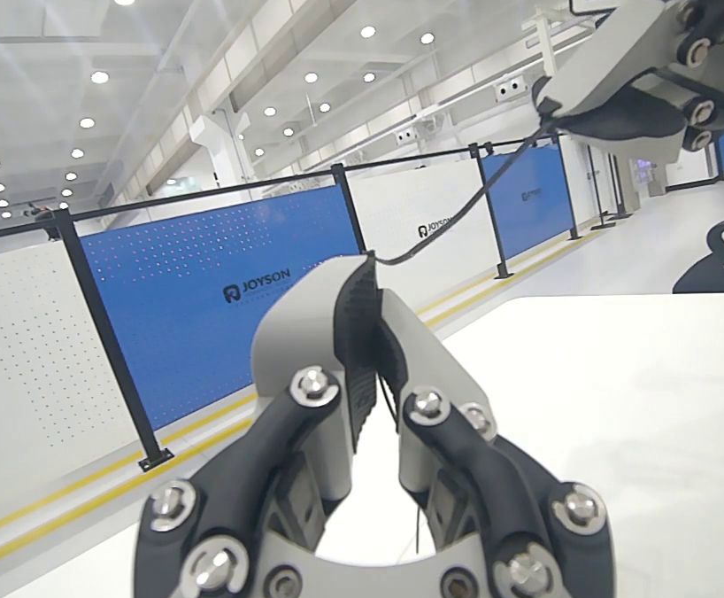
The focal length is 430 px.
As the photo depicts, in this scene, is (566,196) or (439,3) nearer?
(566,196)

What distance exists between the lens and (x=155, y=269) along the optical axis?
203.4cm

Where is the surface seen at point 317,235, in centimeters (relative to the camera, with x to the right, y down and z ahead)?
(-27.2, -39.5, 261.6)

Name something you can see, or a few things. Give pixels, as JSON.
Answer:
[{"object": "strap", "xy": [472, 208]}]

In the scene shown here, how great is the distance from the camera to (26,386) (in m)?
1.747

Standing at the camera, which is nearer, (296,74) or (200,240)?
(200,240)

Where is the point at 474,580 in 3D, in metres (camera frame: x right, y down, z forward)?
(0.016, 0.041, 0.061)

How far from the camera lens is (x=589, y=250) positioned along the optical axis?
3709 mm

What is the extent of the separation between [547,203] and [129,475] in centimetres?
394.6

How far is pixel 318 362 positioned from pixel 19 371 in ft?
7.162

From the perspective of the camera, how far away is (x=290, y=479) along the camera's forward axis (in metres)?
0.084

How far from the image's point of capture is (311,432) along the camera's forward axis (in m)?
0.086

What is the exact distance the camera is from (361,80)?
18.846ft

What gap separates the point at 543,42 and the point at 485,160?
2.188 metres

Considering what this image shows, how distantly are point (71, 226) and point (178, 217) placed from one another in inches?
19.66

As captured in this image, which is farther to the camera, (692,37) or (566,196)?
(566,196)

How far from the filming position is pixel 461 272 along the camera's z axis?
11.345 feet

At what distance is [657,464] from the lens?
0.960ft
